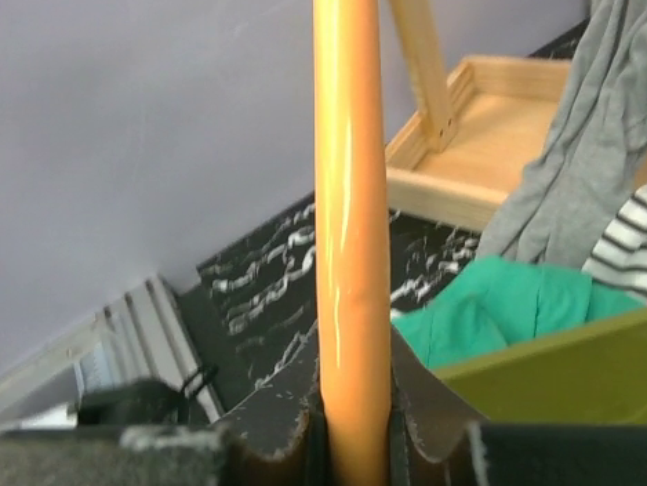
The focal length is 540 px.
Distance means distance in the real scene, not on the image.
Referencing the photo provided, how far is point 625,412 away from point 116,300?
1.896 feet

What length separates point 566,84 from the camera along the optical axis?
0.461 m

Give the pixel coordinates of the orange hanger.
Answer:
(349, 176)

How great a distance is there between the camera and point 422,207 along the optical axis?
58.9cm

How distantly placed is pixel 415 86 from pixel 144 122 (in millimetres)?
297

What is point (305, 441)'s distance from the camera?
0.071 meters

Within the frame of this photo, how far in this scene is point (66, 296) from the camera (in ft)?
2.153

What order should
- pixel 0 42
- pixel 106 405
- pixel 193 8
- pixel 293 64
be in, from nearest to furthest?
pixel 106 405 → pixel 0 42 → pixel 193 8 → pixel 293 64

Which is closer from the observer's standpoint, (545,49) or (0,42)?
(0,42)

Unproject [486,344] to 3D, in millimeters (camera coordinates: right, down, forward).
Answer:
(114, 71, 367)

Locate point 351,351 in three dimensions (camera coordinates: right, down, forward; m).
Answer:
(0.004, 0.017, 0.084)

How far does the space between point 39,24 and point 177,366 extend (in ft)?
1.148

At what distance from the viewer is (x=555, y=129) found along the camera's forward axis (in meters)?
0.470

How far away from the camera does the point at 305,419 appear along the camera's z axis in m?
0.081

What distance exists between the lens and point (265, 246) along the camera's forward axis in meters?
0.664

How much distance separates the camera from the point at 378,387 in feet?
0.278

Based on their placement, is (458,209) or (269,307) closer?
(458,209)

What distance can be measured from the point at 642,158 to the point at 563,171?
6.4 centimetres
